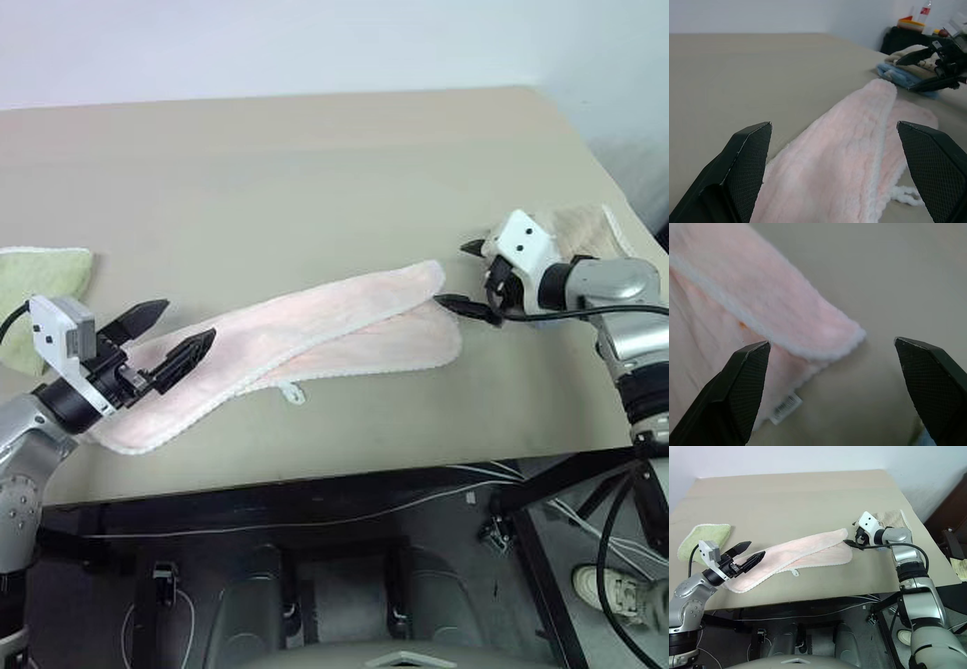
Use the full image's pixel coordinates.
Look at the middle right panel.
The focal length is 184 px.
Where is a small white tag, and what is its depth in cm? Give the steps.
Location: (784, 408)
Edges: (771, 421), (798, 397)
Size in pixels = √((798 - 771)² + (421 - 397)²) = 36 px
Actual size ≈ 2.3 cm
Distance from the camera = focal length × actual size / size in pixels = 184 × 2.3 / 36 = 11.8 cm
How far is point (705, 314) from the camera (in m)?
0.133
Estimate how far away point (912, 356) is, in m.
0.084
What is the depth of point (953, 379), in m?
0.060
